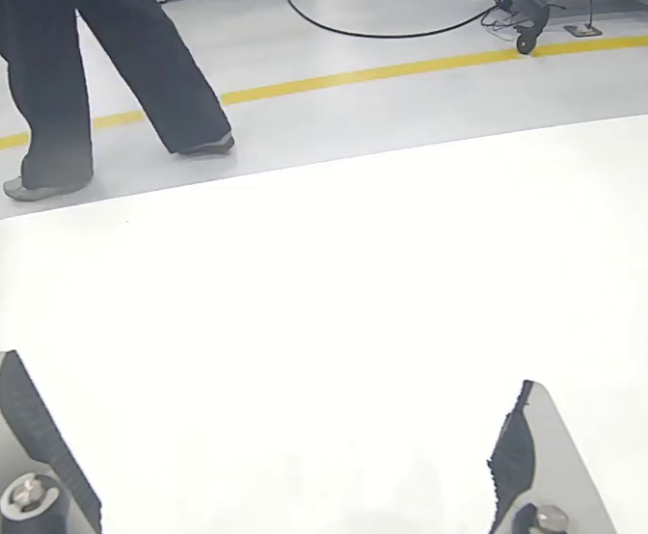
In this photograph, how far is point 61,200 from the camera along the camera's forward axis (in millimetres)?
1480

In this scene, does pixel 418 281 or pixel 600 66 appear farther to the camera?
pixel 600 66

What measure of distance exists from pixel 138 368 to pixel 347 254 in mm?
149

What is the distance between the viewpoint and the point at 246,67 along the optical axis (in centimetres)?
206.1

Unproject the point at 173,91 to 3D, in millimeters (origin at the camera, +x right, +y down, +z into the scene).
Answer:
(-424, -488, 1379)

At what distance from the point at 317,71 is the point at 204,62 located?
1.716 ft

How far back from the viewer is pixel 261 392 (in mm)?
239

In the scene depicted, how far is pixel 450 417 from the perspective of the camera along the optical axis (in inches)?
8.97

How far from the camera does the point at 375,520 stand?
0.192m

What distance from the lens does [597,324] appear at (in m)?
0.269

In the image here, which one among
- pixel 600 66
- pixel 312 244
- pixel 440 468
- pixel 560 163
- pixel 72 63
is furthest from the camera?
pixel 600 66

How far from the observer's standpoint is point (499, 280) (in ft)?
0.963

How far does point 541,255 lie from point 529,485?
0.790 ft

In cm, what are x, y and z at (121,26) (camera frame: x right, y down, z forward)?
(-50.4, -59.4, 122.9)

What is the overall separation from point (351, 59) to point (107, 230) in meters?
1.907

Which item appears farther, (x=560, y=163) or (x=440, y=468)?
(x=560, y=163)

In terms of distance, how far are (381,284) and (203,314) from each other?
0.111 m

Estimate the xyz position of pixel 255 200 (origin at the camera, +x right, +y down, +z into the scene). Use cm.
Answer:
(-5.1, -4.7, 35.2)

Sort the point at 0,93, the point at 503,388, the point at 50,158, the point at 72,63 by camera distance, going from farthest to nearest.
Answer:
the point at 0,93 → the point at 50,158 → the point at 72,63 → the point at 503,388

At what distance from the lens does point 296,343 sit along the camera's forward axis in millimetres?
262

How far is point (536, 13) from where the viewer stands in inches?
75.91

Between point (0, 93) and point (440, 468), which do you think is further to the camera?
point (0, 93)

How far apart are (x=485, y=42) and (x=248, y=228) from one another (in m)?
2.076
